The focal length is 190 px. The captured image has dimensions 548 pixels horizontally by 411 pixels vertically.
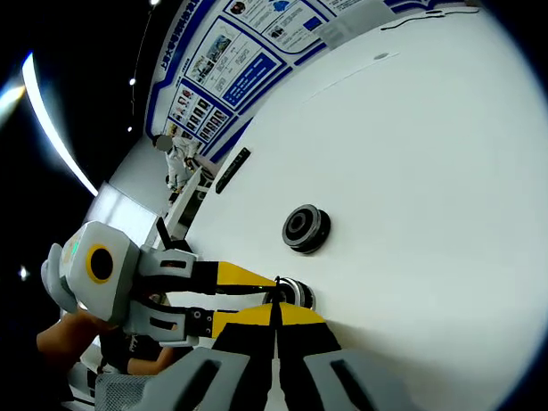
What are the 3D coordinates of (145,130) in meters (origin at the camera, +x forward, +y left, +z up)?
(3.472, 3.043, 1.824)

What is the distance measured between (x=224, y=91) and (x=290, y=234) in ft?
9.262

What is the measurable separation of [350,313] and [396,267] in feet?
0.139

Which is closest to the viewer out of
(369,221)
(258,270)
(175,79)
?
(369,221)

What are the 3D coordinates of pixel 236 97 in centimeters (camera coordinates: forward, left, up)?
(237.8, 54.2, 156.8)

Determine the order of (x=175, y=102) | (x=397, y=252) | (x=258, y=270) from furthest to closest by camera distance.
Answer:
1. (x=175, y=102)
2. (x=258, y=270)
3. (x=397, y=252)

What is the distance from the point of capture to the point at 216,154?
3.674 m

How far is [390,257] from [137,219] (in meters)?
4.484

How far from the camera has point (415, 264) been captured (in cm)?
8.7

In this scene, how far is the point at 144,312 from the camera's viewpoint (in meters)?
0.106

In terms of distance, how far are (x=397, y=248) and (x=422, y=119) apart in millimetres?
135

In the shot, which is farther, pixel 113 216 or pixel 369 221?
pixel 113 216

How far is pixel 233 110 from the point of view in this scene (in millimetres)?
2621

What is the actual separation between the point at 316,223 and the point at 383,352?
111 mm

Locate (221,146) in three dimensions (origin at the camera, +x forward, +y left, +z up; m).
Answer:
(3.429, 1.013, 1.144)

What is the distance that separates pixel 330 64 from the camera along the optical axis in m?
0.510

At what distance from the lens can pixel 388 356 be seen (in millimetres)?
66

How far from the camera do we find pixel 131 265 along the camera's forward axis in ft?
0.398

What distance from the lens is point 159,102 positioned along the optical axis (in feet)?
8.785

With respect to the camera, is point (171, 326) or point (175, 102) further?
point (175, 102)

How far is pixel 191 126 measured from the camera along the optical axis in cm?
308.6

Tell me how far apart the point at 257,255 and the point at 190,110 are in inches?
133.24
